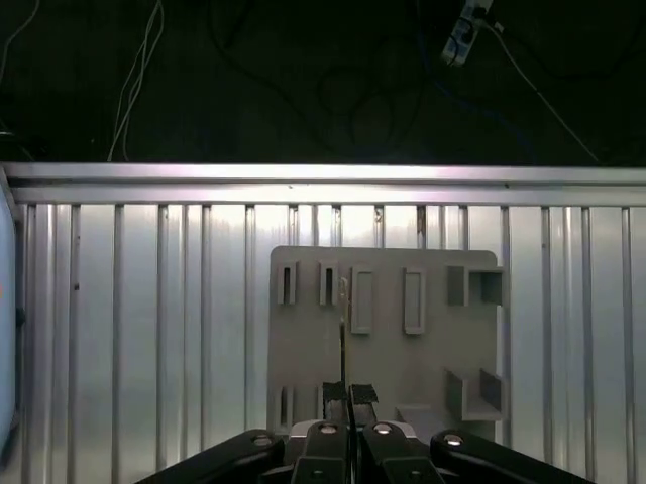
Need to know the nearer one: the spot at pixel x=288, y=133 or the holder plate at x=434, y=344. the holder plate at x=434, y=344
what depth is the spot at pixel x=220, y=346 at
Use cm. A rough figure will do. around 36 cm
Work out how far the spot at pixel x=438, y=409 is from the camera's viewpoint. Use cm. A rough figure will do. around 36 cm
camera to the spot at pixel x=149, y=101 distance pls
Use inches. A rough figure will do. around 47 in
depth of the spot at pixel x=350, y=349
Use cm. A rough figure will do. around 35 cm
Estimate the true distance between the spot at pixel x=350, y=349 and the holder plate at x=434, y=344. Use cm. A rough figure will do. around 8 cm
